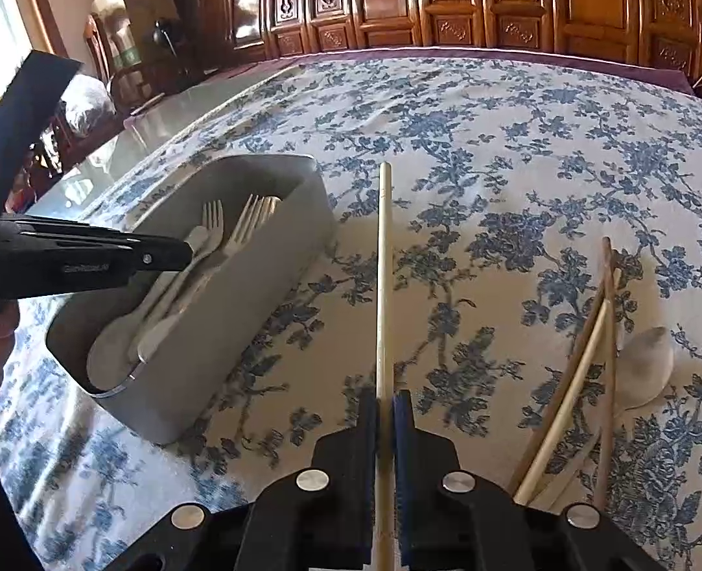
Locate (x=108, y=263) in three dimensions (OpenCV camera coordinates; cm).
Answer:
(-10.6, -1.1, 15.1)

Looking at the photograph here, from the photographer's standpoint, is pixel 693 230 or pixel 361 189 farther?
pixel 361 189

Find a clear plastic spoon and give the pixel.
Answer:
(649, 367)

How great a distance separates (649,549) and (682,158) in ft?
1.174

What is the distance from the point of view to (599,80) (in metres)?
0.441

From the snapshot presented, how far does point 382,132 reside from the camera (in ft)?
1.319

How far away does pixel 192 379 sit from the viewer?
194 mm

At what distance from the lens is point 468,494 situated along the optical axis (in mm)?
71

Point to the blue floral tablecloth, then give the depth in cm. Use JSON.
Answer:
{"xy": [516, 159], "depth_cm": 30.9}

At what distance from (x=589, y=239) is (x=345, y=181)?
20.6cm

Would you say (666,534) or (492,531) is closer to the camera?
(492,531)

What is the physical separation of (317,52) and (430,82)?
3.748 feet

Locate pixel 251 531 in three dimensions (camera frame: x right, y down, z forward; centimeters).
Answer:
(-1.9, 4.4, 6.2)

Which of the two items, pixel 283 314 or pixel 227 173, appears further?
pixel 227 173

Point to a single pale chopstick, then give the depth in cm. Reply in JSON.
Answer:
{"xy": [384, 270], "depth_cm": 16.0}

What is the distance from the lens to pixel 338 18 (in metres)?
1.272

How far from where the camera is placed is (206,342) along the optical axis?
0.199 metres

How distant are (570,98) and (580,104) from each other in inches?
0.74

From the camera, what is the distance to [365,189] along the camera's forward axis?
0.325 metres

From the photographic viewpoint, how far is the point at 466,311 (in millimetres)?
213
